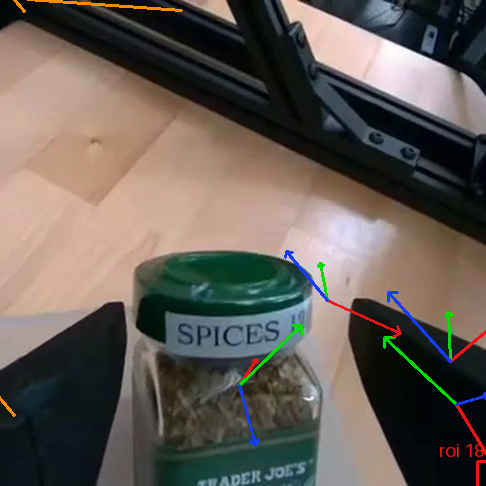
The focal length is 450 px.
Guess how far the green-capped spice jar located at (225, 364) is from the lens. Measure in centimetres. 10.9
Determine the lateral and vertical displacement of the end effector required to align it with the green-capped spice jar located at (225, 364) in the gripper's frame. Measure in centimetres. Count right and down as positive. [-0.1, +0.9]
